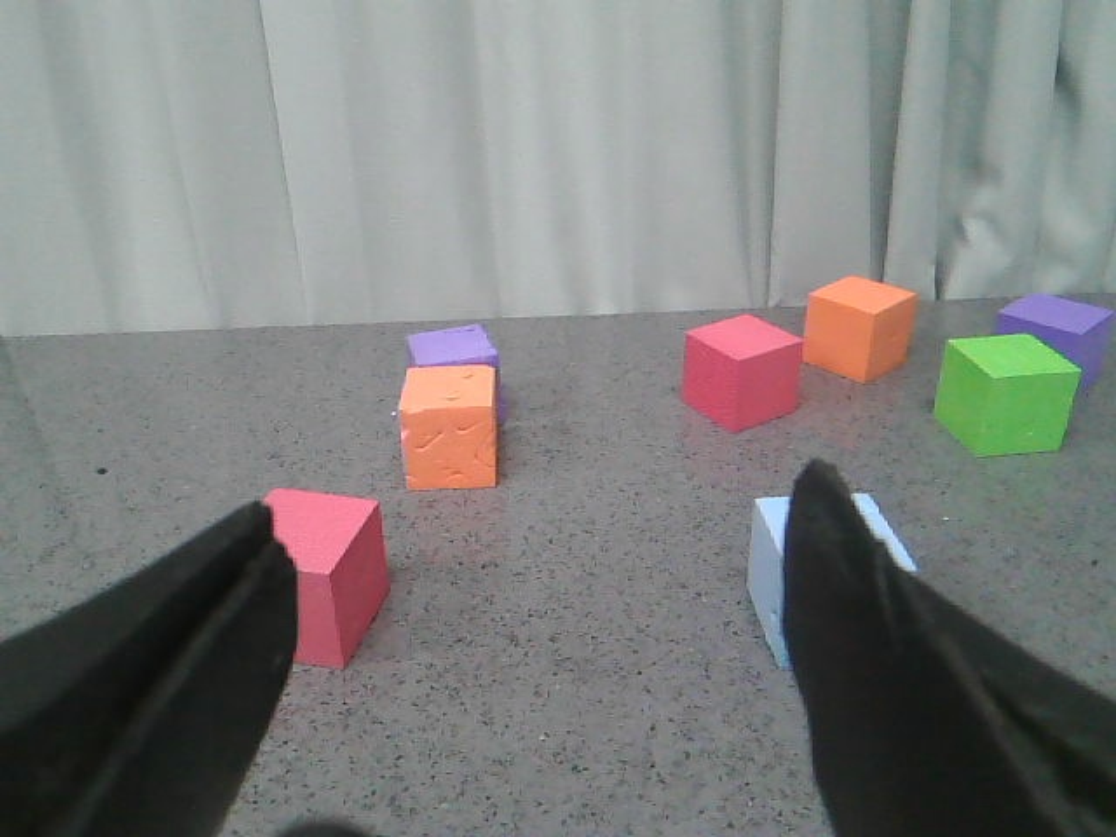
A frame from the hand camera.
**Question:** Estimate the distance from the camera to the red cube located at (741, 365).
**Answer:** Around 598 mm.

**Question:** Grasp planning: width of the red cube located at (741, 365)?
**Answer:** Approximately 85 mm.

